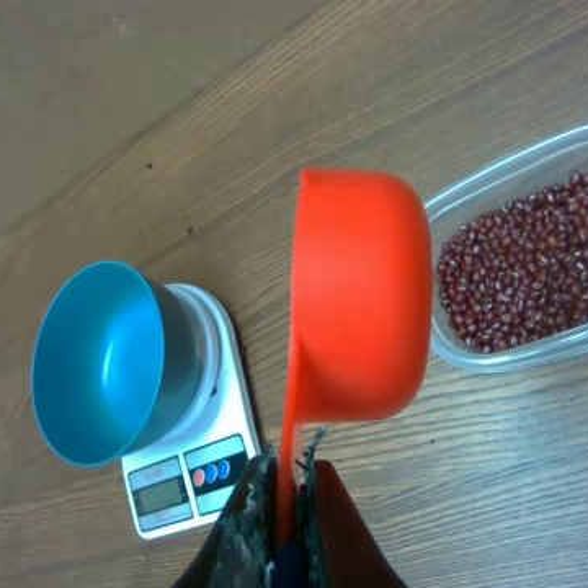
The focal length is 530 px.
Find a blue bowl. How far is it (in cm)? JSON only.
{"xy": [115, 351], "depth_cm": 50.8}
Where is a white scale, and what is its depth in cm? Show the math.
Position in the image: (183, 472)
Endpoints: (170, 533), (227, 316)
Size in the image = sqrt((227 - 170)^2 + (533 - 316)^2) = 224 px
Physical size ≈ 19.8 cm
Distance = focal length * physical size / size in the image = 530 * 19.8 / 224 = 46.8 cm
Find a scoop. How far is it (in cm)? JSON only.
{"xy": [361, 275], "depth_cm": 9.2}
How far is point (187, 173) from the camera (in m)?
0.569
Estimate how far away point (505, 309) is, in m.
0.328
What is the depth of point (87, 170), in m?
0.665
